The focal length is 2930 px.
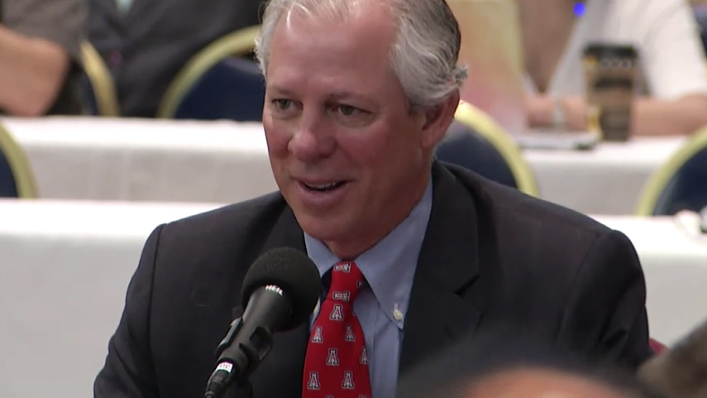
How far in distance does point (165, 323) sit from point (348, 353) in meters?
0.26

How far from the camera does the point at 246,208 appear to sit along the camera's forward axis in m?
3.66

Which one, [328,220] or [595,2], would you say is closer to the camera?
[328,220]

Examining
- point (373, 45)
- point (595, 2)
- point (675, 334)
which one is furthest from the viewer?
point (595, 2)

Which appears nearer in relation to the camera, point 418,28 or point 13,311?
point 418,28

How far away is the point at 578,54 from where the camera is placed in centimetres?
797

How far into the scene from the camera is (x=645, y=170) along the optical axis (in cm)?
686

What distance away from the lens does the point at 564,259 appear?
3.46 meters

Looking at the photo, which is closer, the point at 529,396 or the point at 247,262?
the point at 529,396

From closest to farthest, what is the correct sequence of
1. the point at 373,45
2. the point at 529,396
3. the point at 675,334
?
the point at 529,396 → the point at 373,45 → the point at 675,334

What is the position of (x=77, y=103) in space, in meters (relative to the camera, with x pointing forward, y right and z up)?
(7.93, -0.75, 0.26)

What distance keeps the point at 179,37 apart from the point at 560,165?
103 inches

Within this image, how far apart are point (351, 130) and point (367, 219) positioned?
0.13m

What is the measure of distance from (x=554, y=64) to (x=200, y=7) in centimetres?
162

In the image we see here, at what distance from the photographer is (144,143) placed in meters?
7.06

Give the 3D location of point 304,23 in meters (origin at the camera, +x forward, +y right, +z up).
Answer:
(3.36, -0.06, 0.20)

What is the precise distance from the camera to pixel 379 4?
338cm

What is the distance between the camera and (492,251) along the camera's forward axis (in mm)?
3544

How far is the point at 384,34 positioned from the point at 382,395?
0.42 metres

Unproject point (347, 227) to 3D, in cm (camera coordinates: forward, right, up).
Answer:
(344, -1, -3)

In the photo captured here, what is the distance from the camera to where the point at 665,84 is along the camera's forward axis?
26.0ft

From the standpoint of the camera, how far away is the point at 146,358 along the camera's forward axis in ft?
11.6

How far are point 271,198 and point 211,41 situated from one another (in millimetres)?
5582
